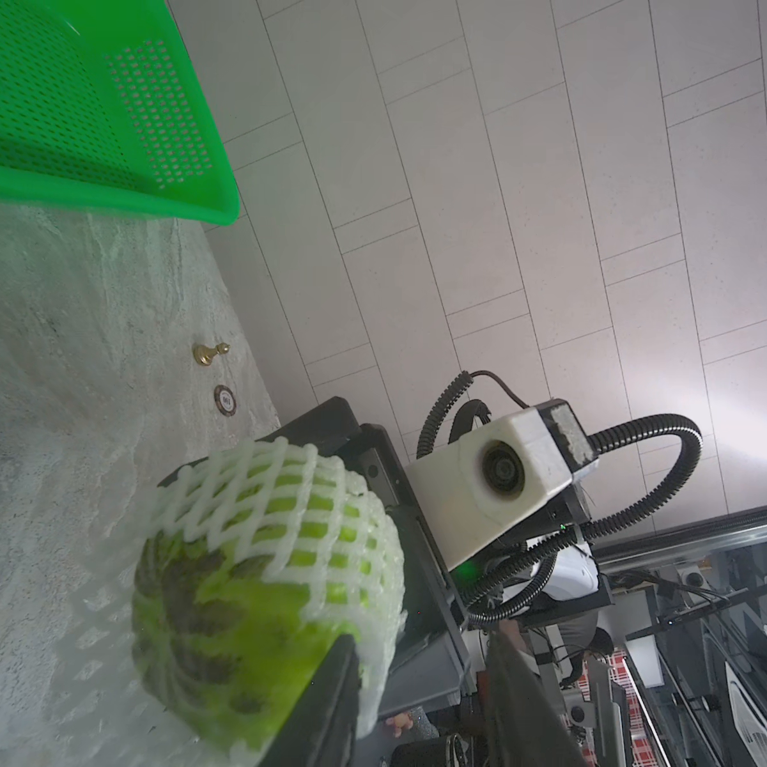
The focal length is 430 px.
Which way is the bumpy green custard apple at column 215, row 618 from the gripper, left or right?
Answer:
Going by the photo, left.
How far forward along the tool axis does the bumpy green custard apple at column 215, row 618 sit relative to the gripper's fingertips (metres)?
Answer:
It's 0.007 metres.
